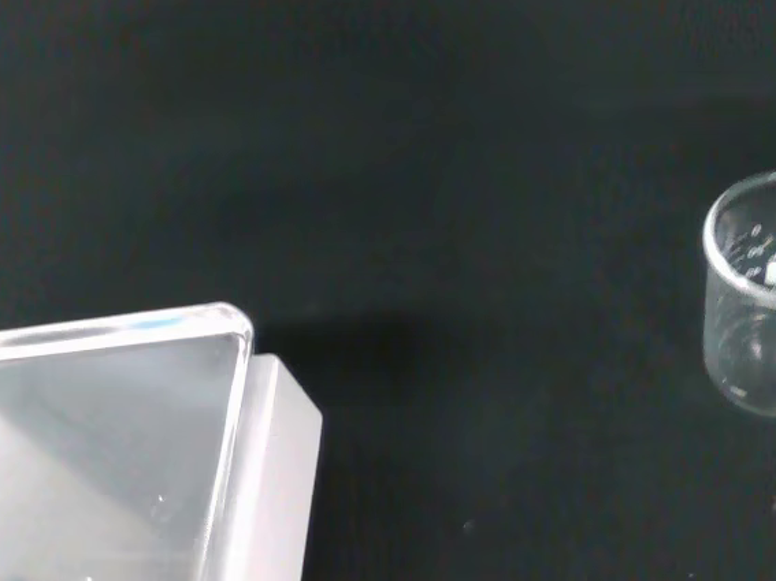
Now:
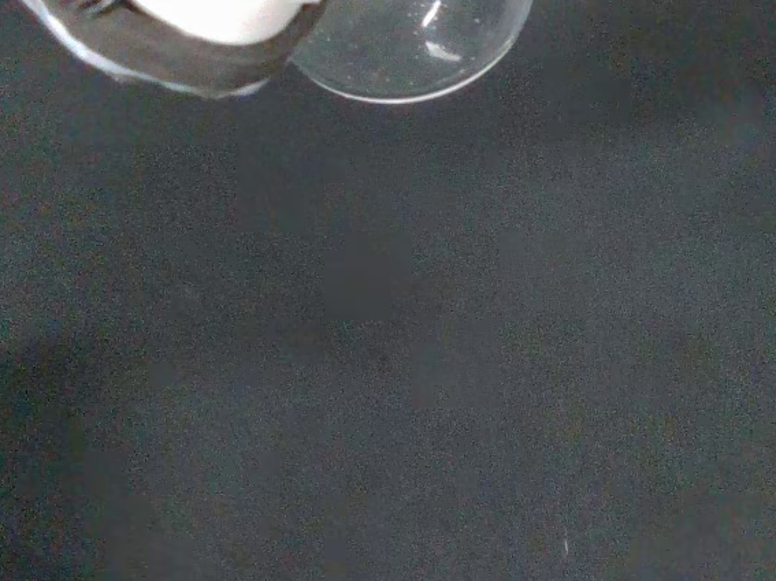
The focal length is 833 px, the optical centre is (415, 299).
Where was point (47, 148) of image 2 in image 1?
[393, 165]
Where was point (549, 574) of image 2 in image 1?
[761, 521]
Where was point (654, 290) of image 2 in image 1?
out of view
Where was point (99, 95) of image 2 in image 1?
[433, 130]
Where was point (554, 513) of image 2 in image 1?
[771, 477]
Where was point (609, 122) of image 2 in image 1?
out of view
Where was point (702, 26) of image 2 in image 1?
out of view
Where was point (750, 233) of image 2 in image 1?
out of view
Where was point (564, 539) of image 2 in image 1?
out of view
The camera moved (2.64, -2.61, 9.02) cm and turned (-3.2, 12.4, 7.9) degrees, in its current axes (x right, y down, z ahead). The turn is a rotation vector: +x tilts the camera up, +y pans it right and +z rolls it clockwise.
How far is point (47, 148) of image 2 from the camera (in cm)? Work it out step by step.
Same point in image 1: (393, 165)
Lens distortion: small
Corrected for the turn = (393, 165) rotated by (3.2, -12.4, -7.9) degrees = (185, 129)
Shift in x = 185 - 47 = 138 px
Pixels from centre = 185 - 415 = -230 px
Depth = (focal length * move right - pixels from centre * move ahead) / shift = (833 * 2.64 - (-230) * 9.02) / 138 = (2199.12 - (-2074.6)) / 138 = 4273.72 / 138 = 31.0 cm
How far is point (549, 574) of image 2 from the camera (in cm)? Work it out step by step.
Same point in image 1: (761, 521)
Lens distortion: small
Corrected for the turn = (761, 521) rotated by (3.2, -12.4, -7.9) degrees = (584, 425)
Shift in y = 425 - 574 = -149 px
Pixels from centre = 425 - 299 = 126 px
Depth = (focal length * move down - pixels from centre * move ahead) / shift = (833 * (-2.61) - 126 * 9.02) / (-149) = (-2174.13 - 1136.52) / (-149) = -3310.65 / (-149) = 22.2 cm
